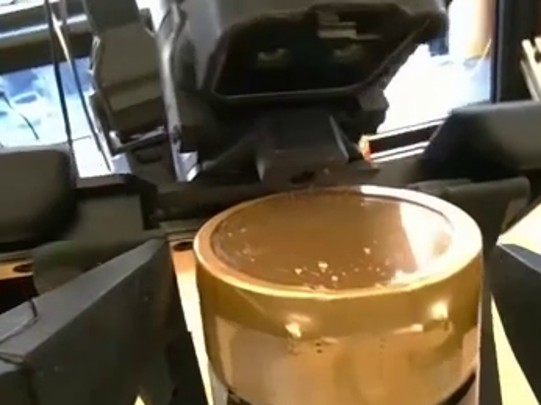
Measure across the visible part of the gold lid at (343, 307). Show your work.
True span: about 4.8 cm
Edge pixels: (202, 316), (478, 299)
Span in pixels = sqrt((478 - 202)^2 + (316 - 299)^2) = 277 px
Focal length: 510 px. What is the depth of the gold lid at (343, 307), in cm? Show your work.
Distance = focal length * true span / span in pixels = 510 * 4.8 / 277 = 8.8 cm
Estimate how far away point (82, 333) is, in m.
0.070
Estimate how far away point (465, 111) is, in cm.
15.1
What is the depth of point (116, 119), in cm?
42.3
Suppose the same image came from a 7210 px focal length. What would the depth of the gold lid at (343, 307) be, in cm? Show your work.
Distance = focal length * true span / span in pixels = 7210 * 4.8 / 277 = 124.9 cm
